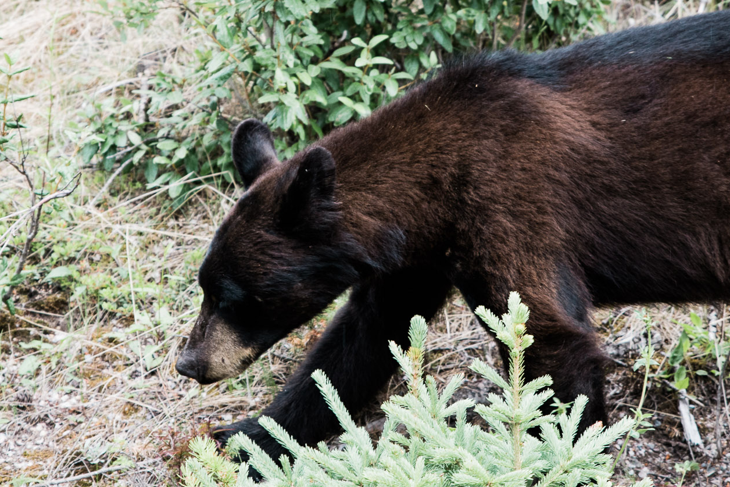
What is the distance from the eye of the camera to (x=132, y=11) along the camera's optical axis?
35.5 feet

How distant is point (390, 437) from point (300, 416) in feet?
11.0

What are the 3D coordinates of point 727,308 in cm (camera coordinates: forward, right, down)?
(963, 192, 34)

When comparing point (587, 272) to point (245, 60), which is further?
point (245, 60)

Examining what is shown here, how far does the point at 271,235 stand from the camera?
750 centimetres

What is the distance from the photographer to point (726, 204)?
7105 millimetres

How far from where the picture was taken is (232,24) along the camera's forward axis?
1003 cm

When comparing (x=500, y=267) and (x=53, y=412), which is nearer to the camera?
(x=500, y=267)

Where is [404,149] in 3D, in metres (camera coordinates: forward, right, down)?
(7.51, 0.16, -0.39)

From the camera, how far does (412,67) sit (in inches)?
402

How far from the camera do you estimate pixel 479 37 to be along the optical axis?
35.7 ft

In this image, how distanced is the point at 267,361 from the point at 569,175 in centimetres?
260

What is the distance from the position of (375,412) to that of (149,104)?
3.53m

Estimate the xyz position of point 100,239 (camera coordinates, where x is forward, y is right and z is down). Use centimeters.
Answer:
(1057, -151, -3)

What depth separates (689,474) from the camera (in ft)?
26.5

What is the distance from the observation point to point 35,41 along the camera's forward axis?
13.3 m

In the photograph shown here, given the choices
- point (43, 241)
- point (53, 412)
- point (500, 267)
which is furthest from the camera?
point (43, 241)

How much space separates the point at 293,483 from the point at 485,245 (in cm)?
211

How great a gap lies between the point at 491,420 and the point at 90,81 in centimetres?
830

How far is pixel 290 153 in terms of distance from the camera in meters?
9.89

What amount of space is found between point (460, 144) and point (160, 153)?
441 centimetres

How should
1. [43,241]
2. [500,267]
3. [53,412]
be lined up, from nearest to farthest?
[500,267] < [53,412] < [43,241]

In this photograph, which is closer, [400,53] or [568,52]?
[568,52]
